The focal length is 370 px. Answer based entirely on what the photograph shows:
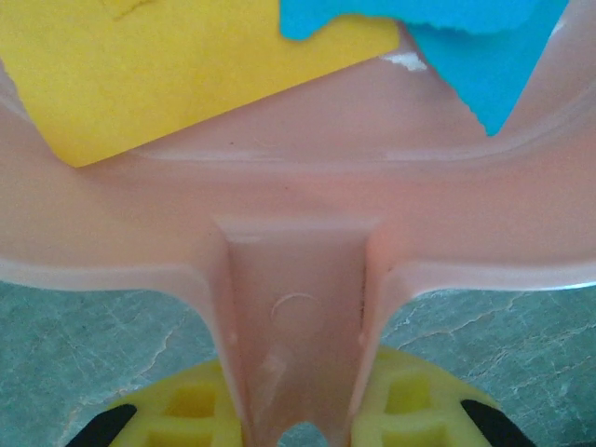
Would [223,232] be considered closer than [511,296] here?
Yes

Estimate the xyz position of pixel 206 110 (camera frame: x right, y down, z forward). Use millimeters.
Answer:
(-16, -21, 68)

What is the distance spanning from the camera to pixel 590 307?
0.788 feet

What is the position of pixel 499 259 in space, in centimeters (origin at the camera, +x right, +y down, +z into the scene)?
(3.0, 0.5, 5.3)

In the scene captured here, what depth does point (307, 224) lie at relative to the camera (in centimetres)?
6.1

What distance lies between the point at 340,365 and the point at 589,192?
52 millimetres

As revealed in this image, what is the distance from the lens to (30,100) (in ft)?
0.213

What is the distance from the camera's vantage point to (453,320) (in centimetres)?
24.9

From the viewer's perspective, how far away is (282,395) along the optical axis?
0.251 feet

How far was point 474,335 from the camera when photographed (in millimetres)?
251

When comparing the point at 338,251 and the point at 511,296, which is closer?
the point at 338,251

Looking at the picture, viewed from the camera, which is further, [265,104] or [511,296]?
[511,296]

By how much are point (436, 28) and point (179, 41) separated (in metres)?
0.044

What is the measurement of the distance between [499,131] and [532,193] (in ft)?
0.051

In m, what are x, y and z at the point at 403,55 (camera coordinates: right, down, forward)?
(0.020, -0.031, 0.067)

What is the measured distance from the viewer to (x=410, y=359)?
7.6 centimetres

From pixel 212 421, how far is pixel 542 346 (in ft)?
0.878

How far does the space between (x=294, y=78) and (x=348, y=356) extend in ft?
0.171

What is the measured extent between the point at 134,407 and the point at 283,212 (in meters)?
0.043

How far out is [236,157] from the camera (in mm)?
74

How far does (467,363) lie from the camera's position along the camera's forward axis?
0.256m
